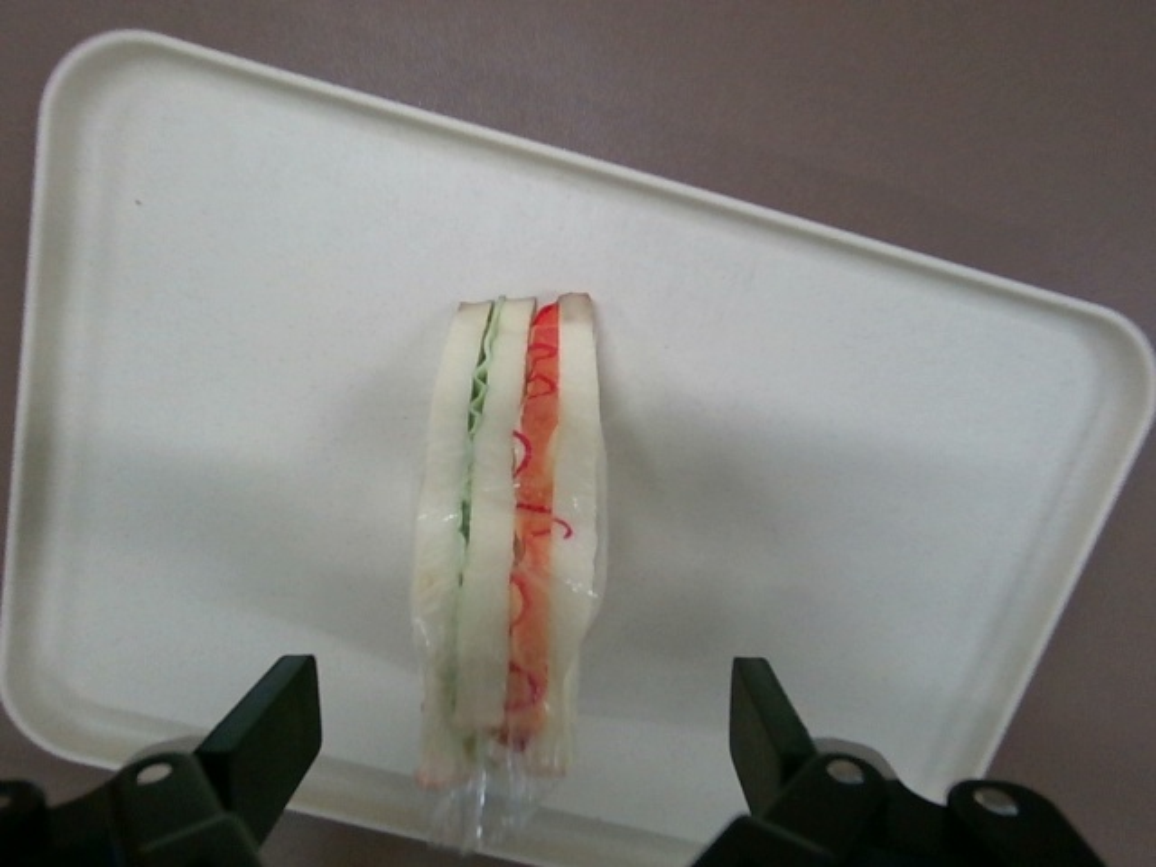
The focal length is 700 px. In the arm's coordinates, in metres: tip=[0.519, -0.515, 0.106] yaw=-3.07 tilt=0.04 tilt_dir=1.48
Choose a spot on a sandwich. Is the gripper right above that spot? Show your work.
Sandwich: at (508, 562)
Going straight down, the gripper lands at: (533, 647)
Gap right in the picture ≈ -0.007 m
Gap up in the picture ≈ 0.017 m
Picture right, in the arm's axes = (cos(yaw), sin(yaw)) = (cos(-3.07), sin(-3.07)) = (-0.997, -0.072)
Picture up, in the arm's axes = (-sin(yaw), cos(yaw)) = (0.072, -0.997)
Move = gap right × picture right + gap up × picture up = -0.007 × (-0.997, -0.072) + 0.017 × (0.072, -0.997) = (0.008, -0.016) m
New position = tip + move = (0.519, -0.515) + (0.008, -0.016) = (0.527, -0.531) m
Length of the move = √(0.008² + (-0.016)²) = 0.018 m
Lined up (within 0.02 m)? 0.018 < 0.02, so yes
